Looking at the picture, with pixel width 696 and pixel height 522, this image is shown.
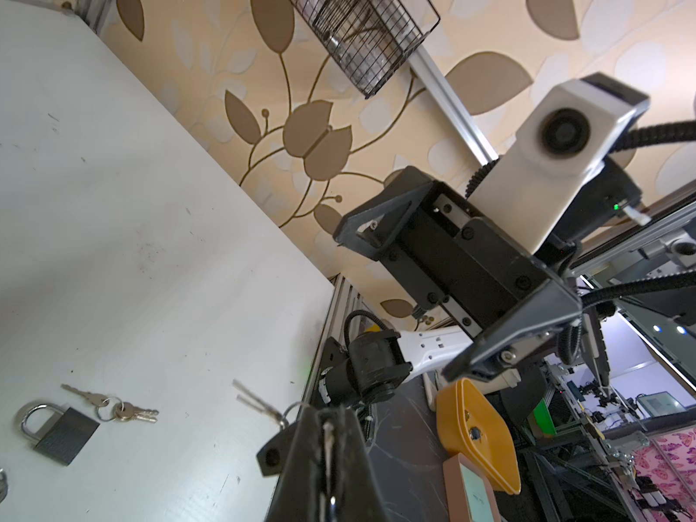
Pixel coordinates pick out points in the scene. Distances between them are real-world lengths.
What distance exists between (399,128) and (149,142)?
467 mm

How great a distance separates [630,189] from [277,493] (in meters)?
0.261

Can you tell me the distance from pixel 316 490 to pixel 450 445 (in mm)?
717

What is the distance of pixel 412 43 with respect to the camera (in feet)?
1.632

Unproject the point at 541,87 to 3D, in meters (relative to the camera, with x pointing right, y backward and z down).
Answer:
(0.340, -0.536, -0.288)

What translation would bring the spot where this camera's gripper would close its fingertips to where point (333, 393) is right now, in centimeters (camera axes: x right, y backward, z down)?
(-1.8, -35.9, 14.3)

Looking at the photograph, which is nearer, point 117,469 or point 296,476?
point 296,476

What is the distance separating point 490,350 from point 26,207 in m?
0.448

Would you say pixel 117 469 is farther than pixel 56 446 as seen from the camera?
Yes

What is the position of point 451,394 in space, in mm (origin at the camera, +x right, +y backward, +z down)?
(243, -708, 296)

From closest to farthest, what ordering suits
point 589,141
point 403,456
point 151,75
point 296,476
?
point 296,476 < point 589,141 < point 403,456 < point 151,75

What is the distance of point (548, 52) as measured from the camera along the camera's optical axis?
1.684ft

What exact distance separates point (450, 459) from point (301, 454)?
0.704m

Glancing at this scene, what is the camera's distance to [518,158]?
169mm

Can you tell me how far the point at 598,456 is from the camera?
2.361 m

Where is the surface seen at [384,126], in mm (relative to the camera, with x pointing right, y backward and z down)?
(73, -601, -258)

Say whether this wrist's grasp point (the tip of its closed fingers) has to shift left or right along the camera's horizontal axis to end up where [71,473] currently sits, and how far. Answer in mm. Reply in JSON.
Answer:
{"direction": "left", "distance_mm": 219}

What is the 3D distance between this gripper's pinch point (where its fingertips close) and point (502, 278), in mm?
133

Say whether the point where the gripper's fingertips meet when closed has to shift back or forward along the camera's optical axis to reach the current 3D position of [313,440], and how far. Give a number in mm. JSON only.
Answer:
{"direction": "back", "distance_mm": 17}

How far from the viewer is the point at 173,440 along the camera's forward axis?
288mm

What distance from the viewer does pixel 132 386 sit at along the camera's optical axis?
11.21 inches

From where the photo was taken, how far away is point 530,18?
1.627 ft

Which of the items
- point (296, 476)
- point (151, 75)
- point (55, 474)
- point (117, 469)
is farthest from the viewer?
point (151, 75)

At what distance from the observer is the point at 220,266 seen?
457 mm

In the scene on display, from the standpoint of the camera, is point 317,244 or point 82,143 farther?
point 317,244

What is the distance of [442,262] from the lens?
205 millimetres

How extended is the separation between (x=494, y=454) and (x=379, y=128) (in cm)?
79.8
